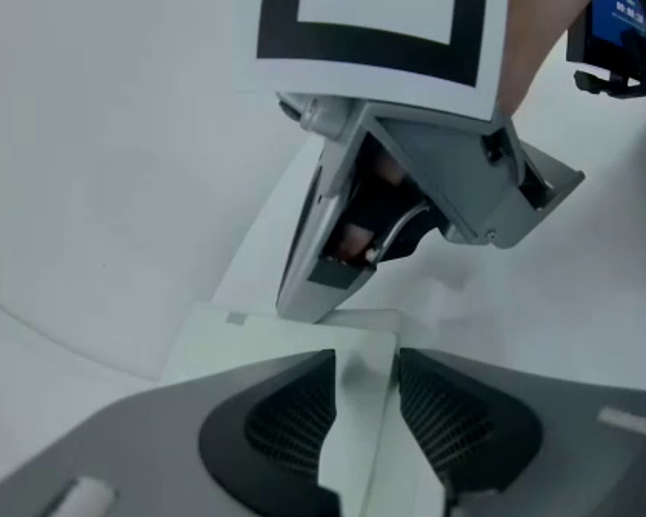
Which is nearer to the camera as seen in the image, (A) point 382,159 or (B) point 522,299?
(A) point 382,159

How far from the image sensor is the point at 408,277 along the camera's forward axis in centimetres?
18.2

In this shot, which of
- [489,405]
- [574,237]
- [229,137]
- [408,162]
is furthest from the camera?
[229,137]

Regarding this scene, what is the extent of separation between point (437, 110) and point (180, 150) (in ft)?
1.849

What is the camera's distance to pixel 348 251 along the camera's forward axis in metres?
0.111

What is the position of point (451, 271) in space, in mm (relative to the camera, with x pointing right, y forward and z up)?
(96, 157, -11)

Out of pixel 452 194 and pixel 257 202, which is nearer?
pixel 452 194

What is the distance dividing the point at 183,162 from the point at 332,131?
516 mm

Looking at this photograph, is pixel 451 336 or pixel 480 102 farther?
pixel 451 336

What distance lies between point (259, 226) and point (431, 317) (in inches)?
14.74

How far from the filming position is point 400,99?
0.184 ft

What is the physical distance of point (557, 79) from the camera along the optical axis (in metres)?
0.135

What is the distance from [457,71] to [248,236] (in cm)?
45.9

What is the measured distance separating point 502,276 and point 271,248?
31.9 centimetres

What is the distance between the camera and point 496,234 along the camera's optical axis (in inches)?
3.72

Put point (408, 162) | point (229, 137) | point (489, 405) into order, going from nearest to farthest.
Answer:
1. point (489, 405)
2. point (408, 162)
3. point (229, 137)

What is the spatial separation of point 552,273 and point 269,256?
347 millimetres

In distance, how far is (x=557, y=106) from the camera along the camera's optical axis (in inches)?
5.10

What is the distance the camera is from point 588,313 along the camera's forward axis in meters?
0.079

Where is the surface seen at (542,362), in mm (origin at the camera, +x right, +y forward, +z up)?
(121, 91, -65)

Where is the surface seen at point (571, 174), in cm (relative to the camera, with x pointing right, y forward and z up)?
(13.9, 7.9, 4.7)

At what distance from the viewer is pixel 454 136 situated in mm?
67

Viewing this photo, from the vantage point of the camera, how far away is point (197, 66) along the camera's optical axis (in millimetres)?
450
